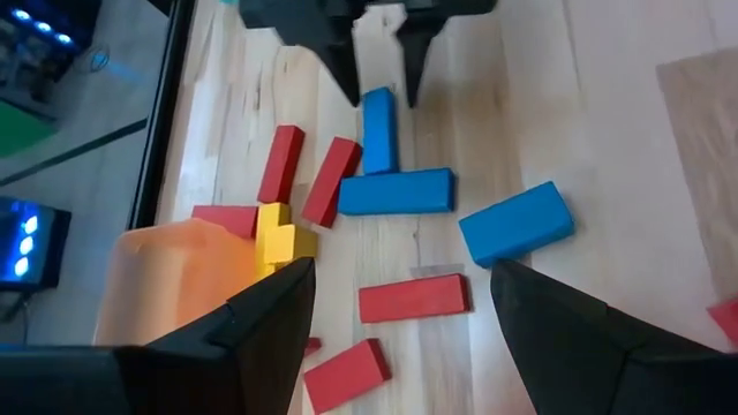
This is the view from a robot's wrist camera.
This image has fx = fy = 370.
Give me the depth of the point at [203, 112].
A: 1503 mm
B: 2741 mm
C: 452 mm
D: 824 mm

C

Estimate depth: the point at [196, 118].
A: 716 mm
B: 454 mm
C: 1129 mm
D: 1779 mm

B

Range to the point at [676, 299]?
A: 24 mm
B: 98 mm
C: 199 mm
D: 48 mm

C

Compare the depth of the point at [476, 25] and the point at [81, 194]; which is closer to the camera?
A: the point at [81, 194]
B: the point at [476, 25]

B

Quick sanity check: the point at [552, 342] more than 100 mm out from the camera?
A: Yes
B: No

B

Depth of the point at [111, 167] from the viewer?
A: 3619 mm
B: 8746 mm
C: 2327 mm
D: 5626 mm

C

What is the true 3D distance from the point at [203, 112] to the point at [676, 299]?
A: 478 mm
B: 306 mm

A

